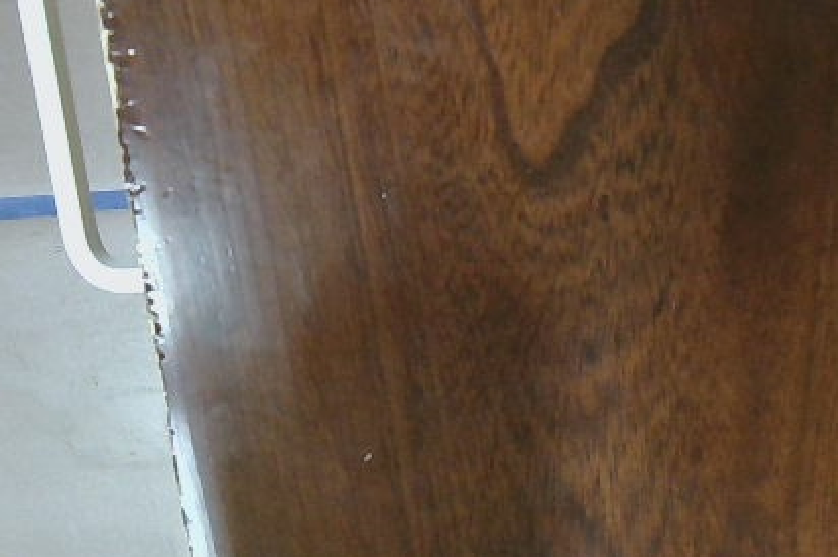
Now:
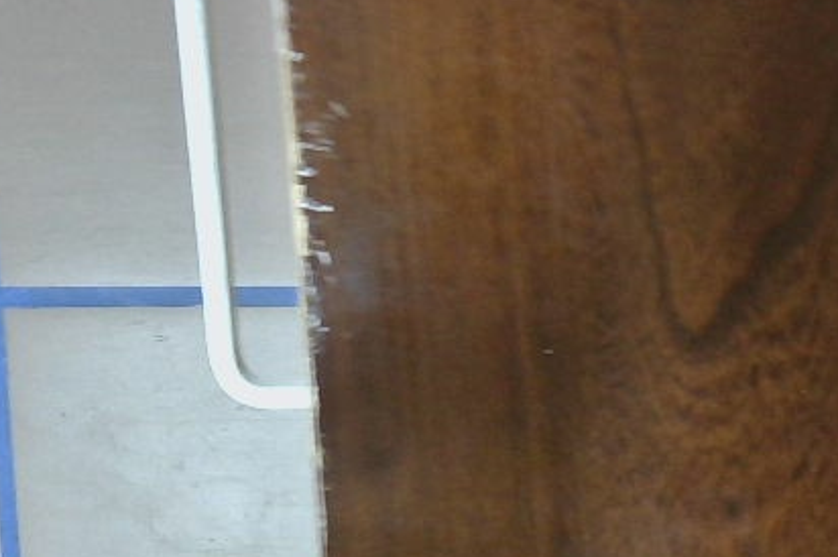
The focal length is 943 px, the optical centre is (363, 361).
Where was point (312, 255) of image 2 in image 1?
[124, 107]
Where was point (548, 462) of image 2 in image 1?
[395, 314]
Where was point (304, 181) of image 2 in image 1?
[108, 26]
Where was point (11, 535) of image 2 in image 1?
out of view
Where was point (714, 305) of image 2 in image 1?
[556, 134]
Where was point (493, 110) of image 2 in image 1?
out of view
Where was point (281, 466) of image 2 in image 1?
hidden
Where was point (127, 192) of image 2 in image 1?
[11, 96]
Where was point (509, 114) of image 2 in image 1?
out of view
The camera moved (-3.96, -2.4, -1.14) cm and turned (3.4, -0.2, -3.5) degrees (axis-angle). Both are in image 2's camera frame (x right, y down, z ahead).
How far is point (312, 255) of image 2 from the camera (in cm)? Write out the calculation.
Same point in image 1: (124, 107)
Lens distortion: small
Without the rotation = (124, 107) rotated by (-3.4, 0.2, 3.5) degrees = (145, 153)
Disparity in x = 145 − 312 = -167 px
Pixels from centre = 145 − 363 = -218 px
Depth = (focal length × move right − pixels from centre × move ahead) ÷ disparity = (943 × (-3.96) − (-218) × (-1.14)) ÷ (-167) = (-3734.28 − 248.52) ÷ (-167) = -3982.8 ÷ (-167) = 23.8 cm
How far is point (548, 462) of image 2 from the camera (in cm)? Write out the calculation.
Same point in image 1: (395, 314)
Lens distortion: small
Without the rotation = (395, 314) rotated by (-3.4, 0.2, 3.5) degrees = (399, 372)
Disparity in x = 399 − 548 = -149 px
Pixels from centre = 399 − 363 = 36 px
Depth = (focal length × move right − pixels from centre × move ahead) ÷ disparity = (943 × (-3.96) − 36 × (-1.14)) ÷ (-149) = (-3734.28 − (-41.04)) ÷ (-149) = -3693.24 ÷ (-149) = 24.8 cm
